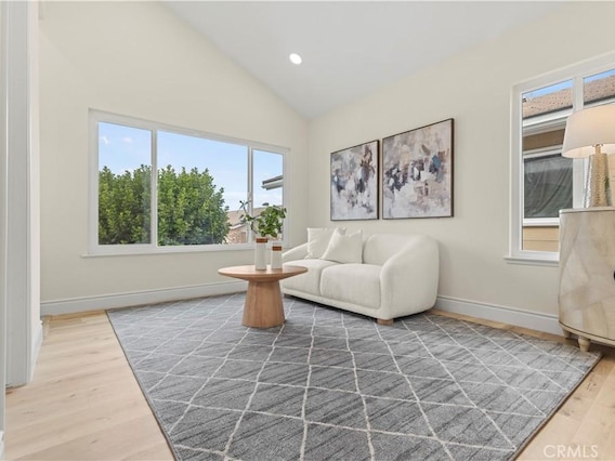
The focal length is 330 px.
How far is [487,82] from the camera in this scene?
9.91 feet

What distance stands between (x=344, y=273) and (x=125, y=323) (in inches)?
80.1

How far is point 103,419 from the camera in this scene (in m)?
1.49

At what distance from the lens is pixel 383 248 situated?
3613 mm

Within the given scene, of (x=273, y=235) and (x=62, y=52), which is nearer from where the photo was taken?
(x=273, y=235)

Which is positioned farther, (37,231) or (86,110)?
(86,110)

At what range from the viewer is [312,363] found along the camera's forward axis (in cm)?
203

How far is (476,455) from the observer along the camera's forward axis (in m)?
1.17

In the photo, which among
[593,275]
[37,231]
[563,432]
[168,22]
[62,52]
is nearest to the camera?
[563,432]

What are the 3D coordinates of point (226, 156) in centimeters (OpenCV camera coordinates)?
(-109, -101, 453)

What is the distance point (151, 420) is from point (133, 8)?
13.7ft

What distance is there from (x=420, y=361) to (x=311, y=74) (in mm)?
3640

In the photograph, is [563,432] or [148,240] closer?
[563,432]

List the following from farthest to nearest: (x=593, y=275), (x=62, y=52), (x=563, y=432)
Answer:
(x=62, y=52)
(x=593, y=275)
(x=563, y=432)

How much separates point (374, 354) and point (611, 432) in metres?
1.17

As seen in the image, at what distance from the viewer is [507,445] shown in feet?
3.99

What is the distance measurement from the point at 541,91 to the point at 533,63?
0.82 feet

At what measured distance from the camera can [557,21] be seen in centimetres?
256

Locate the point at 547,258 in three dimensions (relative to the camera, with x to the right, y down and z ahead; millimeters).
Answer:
(1960, 225, 2613)

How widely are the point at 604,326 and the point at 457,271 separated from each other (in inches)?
52.5

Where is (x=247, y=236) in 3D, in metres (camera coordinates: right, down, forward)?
(-0.84, 0.08, 4.67)

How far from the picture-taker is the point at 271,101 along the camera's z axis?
484 cm

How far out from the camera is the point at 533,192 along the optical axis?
2816mm
